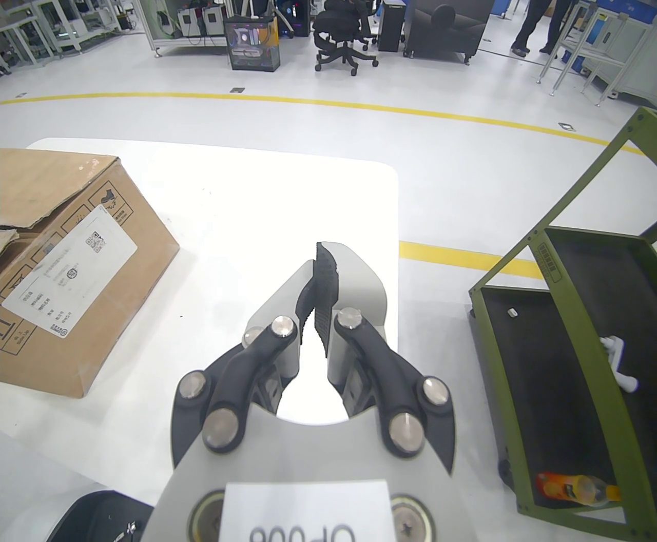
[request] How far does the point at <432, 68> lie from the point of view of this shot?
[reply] Around 257.1 centimetres.
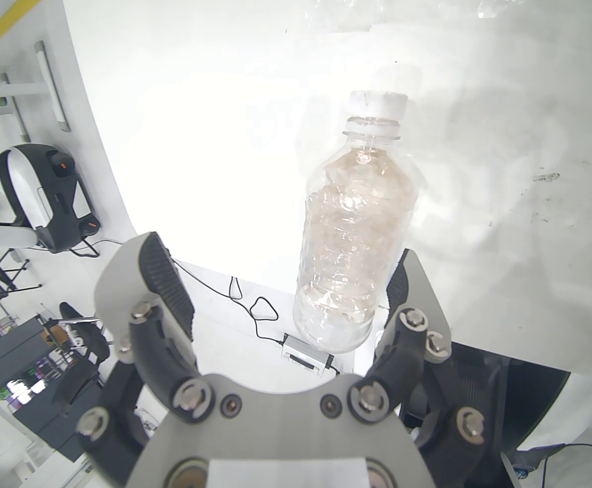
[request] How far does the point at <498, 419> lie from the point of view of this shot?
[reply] Around 54.4 centimetres.
